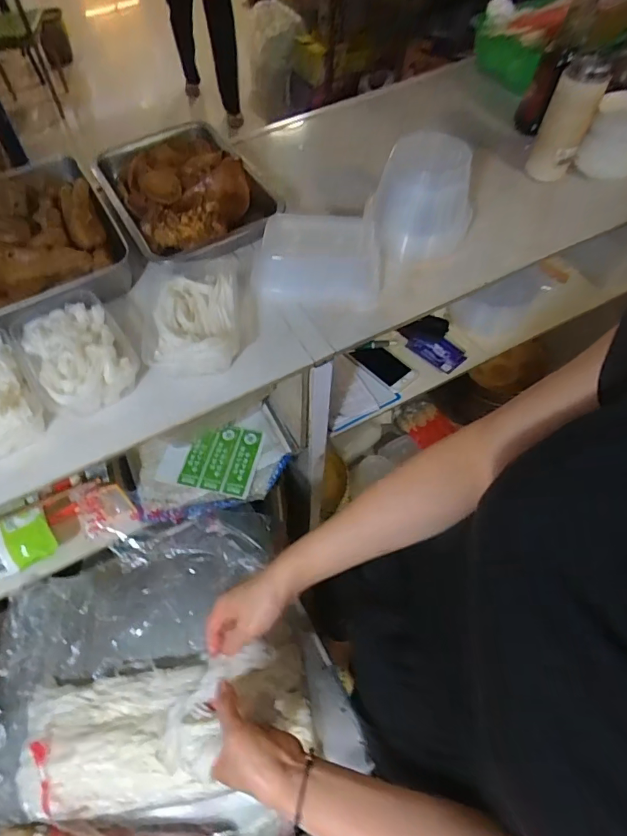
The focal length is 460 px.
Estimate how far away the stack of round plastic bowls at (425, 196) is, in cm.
60.4
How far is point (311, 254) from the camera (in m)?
0.552
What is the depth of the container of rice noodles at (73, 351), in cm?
55.5
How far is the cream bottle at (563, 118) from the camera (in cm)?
65.5
